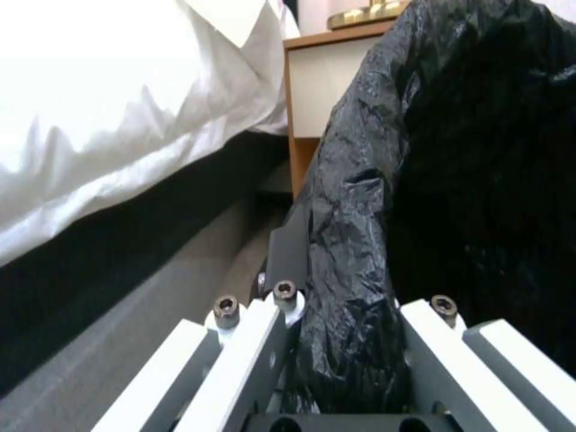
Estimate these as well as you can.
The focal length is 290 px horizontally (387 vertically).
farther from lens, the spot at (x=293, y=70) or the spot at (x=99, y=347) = spot at (x=293, y=70)
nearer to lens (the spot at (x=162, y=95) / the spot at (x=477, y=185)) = spot at (x=477, y=185)
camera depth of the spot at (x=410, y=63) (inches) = 5
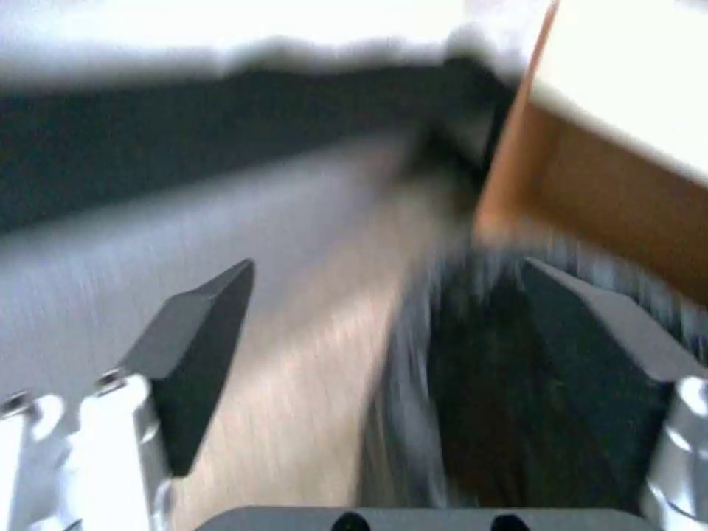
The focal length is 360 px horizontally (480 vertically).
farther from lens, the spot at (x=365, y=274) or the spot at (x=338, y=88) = spot at (x=365, y=274)
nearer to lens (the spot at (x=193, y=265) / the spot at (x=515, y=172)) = spot at (x=193, y=265)
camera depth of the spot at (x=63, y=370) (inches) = 11
